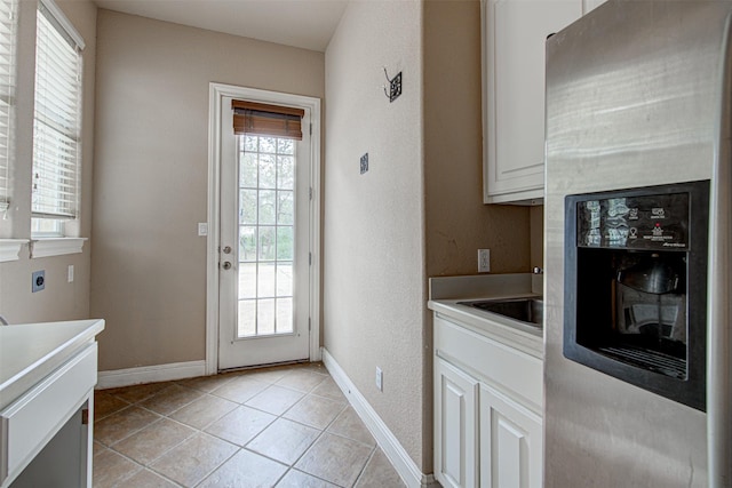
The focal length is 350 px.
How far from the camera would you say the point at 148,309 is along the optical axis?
2859 mm

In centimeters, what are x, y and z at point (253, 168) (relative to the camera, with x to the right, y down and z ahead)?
(-101, -68, 312)

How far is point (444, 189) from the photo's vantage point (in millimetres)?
1618

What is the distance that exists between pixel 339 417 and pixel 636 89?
2.32 meters

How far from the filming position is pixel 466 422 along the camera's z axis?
135 centimetres

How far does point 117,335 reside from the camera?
9.14 feet

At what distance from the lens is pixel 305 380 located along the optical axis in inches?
115

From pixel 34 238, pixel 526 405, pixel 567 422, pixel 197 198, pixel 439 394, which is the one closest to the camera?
pixel 567 422

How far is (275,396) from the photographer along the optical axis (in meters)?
2.62

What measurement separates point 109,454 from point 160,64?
9.29 ft

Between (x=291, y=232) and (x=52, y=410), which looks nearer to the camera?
(x=52, y=410)

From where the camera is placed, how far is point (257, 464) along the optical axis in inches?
72.5

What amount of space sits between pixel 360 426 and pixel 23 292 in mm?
2060

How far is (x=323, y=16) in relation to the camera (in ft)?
9.20

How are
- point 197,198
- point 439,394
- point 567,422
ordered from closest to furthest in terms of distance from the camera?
point 567,422, point 439,394, point 197,198

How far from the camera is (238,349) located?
3105 millimetres

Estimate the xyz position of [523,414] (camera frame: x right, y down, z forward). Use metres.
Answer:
(0.49, 0.53, 1.08)

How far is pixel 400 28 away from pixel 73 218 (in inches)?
100

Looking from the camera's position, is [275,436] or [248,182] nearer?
[275,436]

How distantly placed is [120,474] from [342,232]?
1935mm

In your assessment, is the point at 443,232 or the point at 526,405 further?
the point at 443,232

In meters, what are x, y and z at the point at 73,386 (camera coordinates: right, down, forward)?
(-0.84, 0.41, 1.00)

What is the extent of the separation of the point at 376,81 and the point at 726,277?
198 cm
